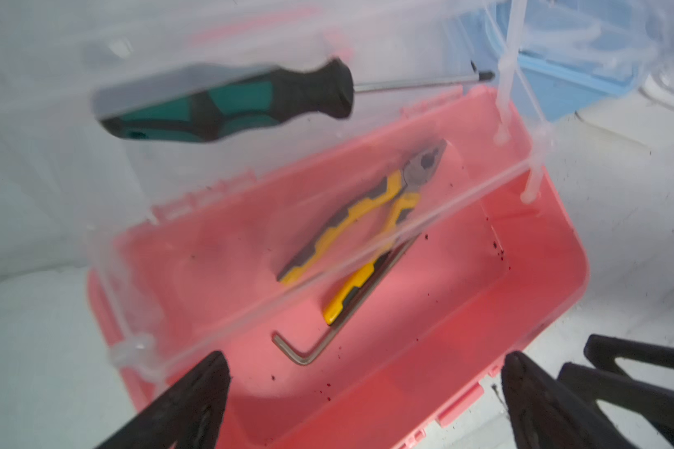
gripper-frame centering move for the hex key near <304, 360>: left 1.9 inches, down 3.9 inches
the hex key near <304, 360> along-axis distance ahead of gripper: 3.0 inches
